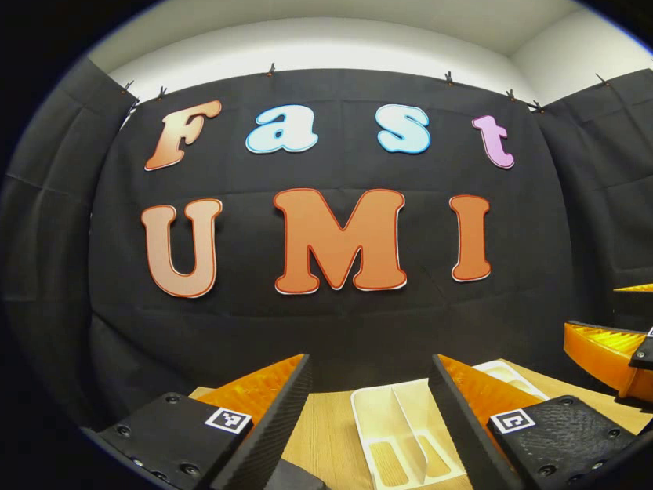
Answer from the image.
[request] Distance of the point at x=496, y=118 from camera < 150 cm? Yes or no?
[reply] Yes
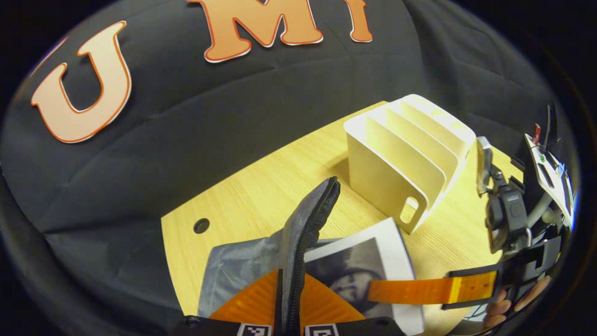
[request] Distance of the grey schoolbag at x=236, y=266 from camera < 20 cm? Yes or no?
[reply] No
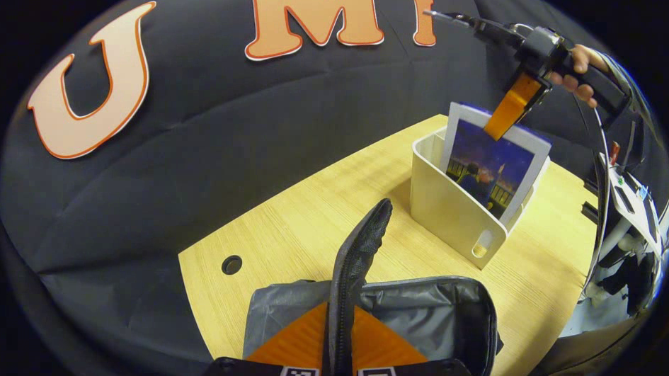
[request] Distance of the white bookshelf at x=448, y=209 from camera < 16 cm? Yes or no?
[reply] No
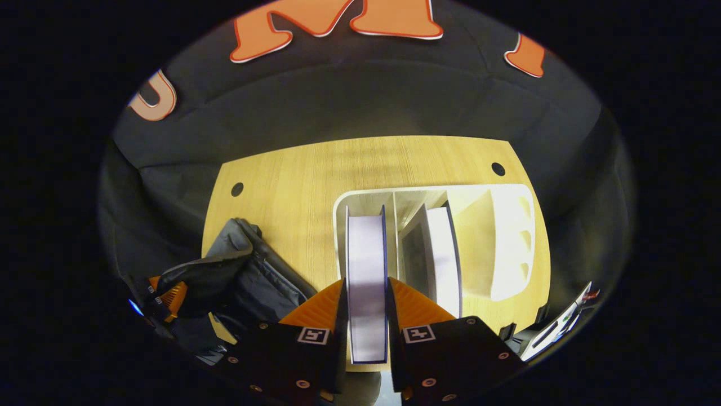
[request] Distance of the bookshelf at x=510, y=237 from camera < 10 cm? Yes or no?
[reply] No
